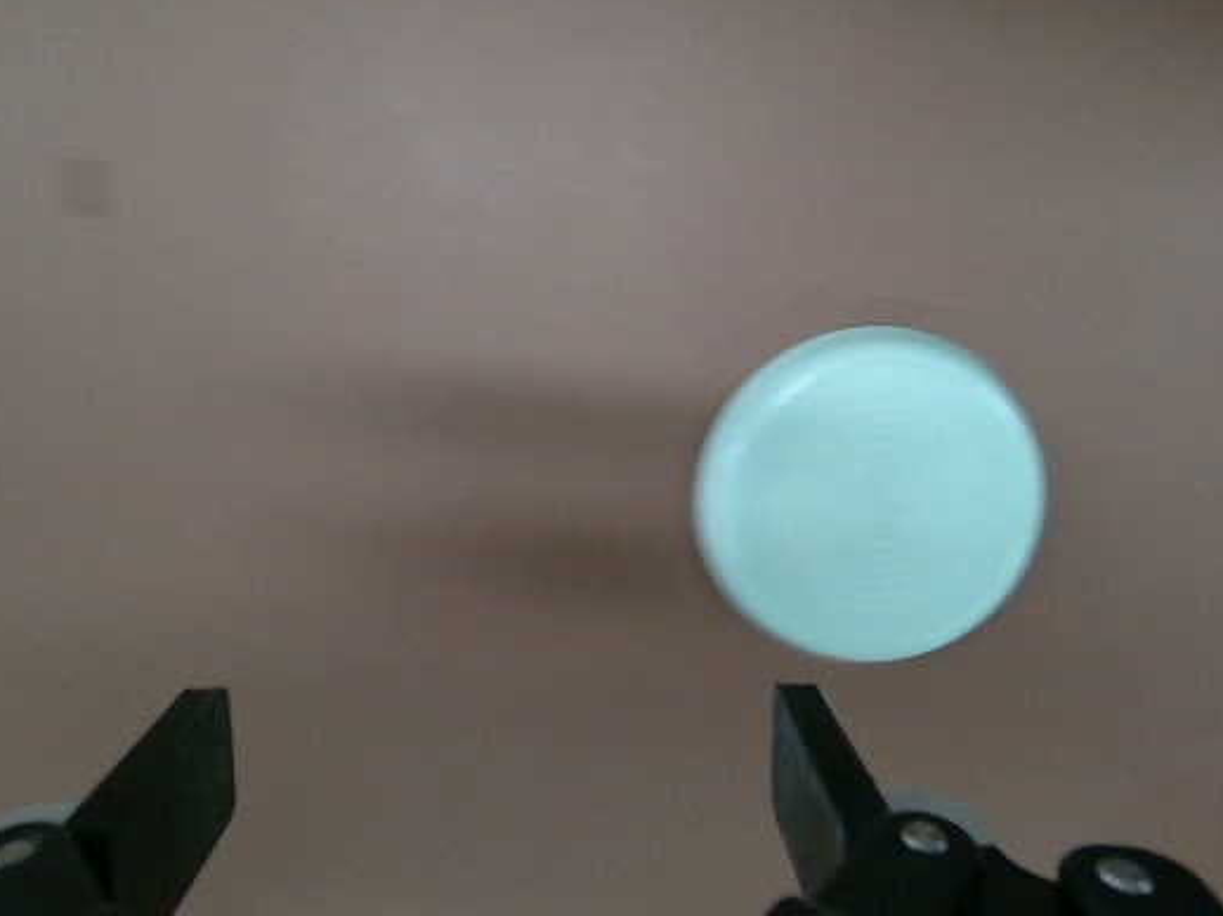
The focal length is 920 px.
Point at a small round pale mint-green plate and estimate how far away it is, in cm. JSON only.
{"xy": [870, 480], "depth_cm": 45.7}
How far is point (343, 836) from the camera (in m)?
0.502
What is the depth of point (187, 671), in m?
0.491
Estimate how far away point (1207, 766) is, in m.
0.497
